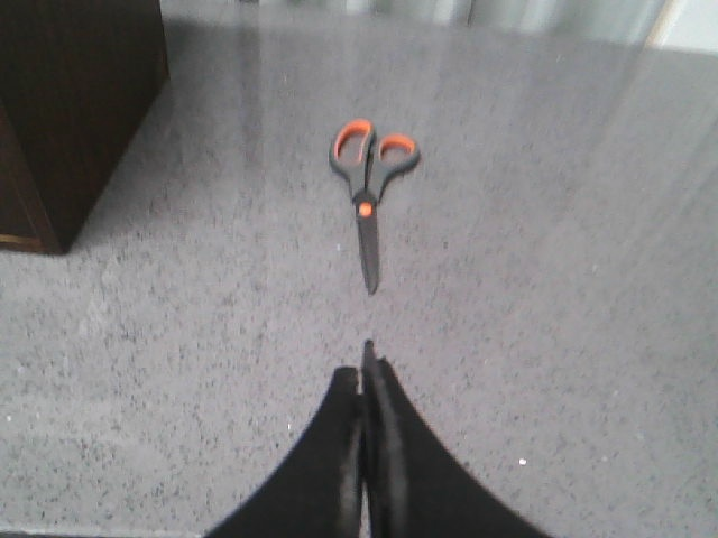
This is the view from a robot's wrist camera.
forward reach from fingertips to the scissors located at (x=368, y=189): 0.34 metres
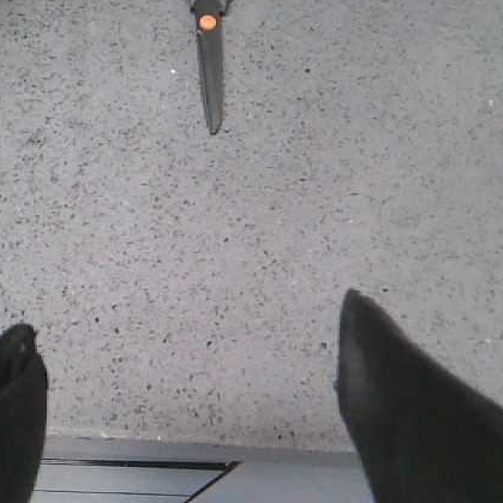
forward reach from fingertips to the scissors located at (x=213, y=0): 0.30 metres
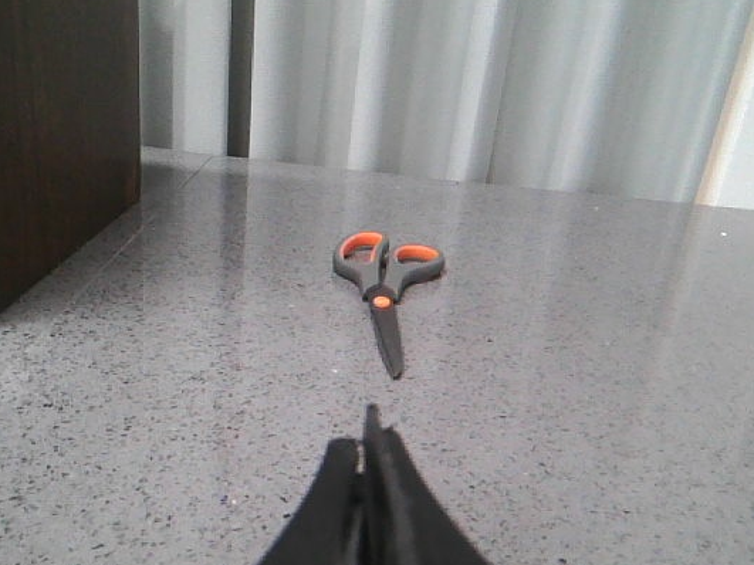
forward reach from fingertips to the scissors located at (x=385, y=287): 0.32 metres
